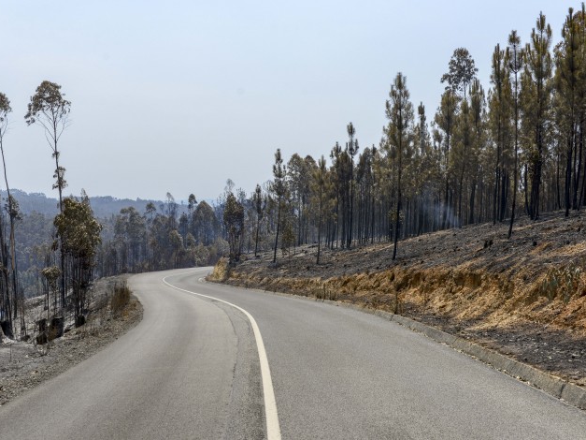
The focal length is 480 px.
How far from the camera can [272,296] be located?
2815 cm

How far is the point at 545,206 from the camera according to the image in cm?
6538

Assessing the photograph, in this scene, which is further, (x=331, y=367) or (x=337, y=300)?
(x=337, y=300)

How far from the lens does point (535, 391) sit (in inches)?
258

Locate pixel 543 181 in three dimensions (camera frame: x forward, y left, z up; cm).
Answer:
(6165, -3169, 491)

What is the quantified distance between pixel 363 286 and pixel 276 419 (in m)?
21.0

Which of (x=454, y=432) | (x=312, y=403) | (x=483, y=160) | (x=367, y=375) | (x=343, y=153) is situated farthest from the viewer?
(x=343, y=153)

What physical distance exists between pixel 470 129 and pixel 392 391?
45654 mm

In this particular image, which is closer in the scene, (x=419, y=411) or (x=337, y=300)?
(x=419, y=411)

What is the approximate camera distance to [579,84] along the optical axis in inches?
1230

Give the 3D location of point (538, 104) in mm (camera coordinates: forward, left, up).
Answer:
(31310, -15796, 7426)

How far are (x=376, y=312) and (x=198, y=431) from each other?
1273 cm

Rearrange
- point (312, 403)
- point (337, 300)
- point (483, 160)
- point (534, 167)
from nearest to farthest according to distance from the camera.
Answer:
point (312, 403), point (337, 300), point (534, 167), point (483, 160)

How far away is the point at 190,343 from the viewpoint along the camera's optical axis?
38.2 ft

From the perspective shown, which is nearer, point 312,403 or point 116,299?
point 312,403

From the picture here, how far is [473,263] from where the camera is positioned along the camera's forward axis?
60.9 feet

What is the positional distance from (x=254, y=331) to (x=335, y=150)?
49552 millimetres

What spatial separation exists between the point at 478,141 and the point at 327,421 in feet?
153

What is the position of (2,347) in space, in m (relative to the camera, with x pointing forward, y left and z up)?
(13.31, 8.23, -3.61)

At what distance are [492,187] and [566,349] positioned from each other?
5936 centimetres

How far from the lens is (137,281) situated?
58.2 m

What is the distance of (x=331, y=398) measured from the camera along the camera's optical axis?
20.1 feet

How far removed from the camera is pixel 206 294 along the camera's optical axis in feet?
107
